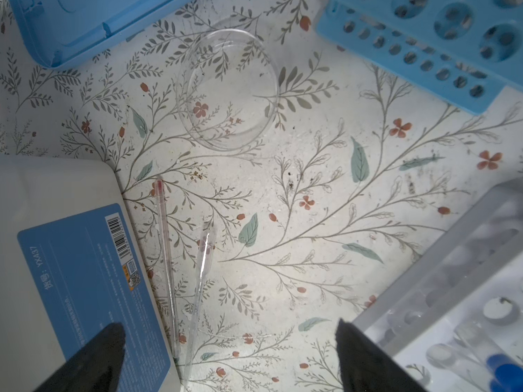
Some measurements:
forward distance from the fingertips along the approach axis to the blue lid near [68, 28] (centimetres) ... 22.9
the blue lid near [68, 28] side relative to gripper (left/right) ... left
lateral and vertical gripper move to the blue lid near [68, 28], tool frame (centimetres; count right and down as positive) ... -16.1, -12.8
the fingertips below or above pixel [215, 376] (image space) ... above
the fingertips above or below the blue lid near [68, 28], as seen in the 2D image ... below
